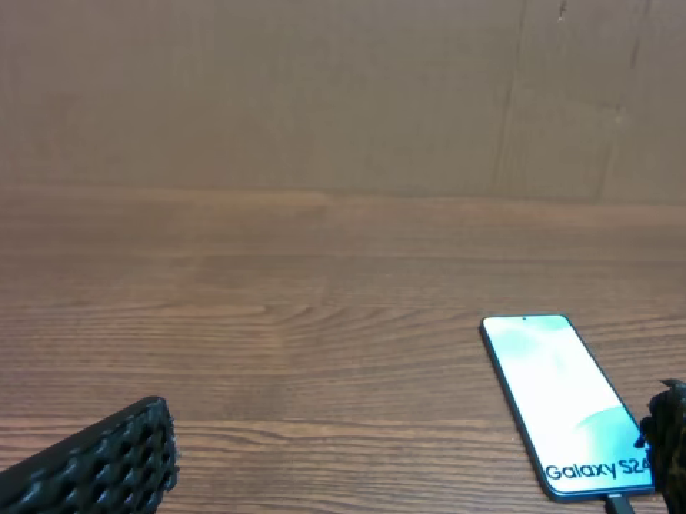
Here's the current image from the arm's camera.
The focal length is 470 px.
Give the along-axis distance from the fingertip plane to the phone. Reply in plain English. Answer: About 5.8 in along the axis.
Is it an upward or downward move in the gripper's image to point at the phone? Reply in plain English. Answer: Shift down, then it points at the phone.
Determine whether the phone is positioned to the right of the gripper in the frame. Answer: yes
